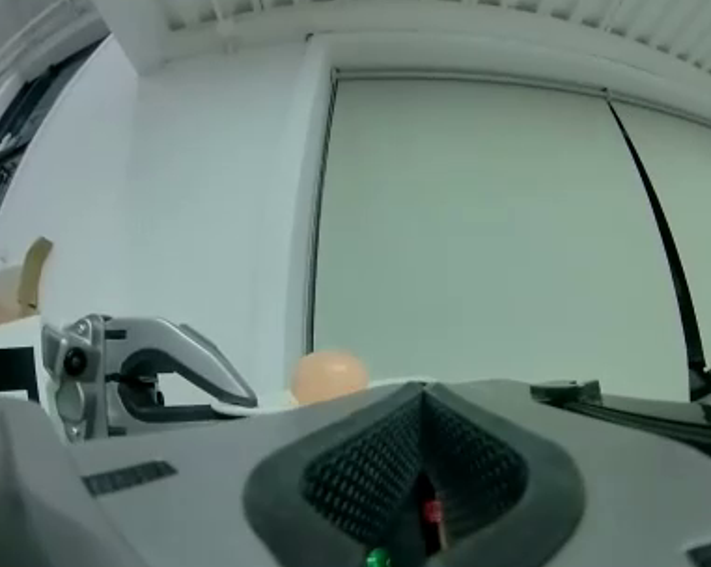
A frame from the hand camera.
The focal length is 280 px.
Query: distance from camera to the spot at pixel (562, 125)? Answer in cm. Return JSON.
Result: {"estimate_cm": 113.9}
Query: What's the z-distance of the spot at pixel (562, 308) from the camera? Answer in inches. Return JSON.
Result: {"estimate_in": 37.1}
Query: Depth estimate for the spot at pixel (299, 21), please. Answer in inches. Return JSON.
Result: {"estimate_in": 47.7}
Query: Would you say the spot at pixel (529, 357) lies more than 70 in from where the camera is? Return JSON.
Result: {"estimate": false}
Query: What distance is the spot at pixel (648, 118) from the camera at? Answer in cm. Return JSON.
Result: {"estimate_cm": 107.5}
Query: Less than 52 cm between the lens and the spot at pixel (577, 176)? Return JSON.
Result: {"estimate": false}
